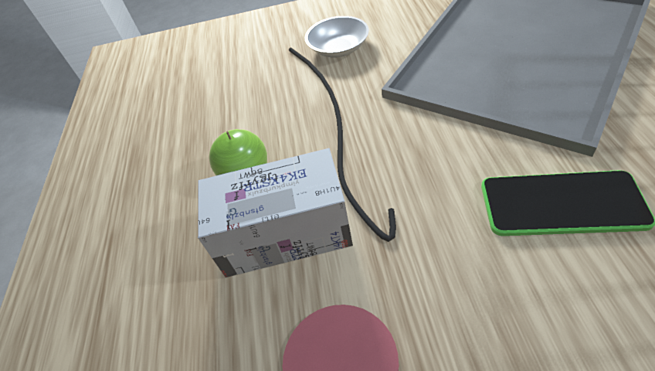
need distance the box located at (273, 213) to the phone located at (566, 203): Roughly 11.0 inches.
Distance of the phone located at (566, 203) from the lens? Roughly 16.2 inches.
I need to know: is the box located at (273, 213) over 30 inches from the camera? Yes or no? No.
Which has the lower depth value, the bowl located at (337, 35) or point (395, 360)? Point (395, 360).
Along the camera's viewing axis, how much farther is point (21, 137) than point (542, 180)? Roughly 48.0 inches.
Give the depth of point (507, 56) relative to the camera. Roughly 22.6 inches.
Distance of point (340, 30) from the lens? Roughly 26.1 inches.
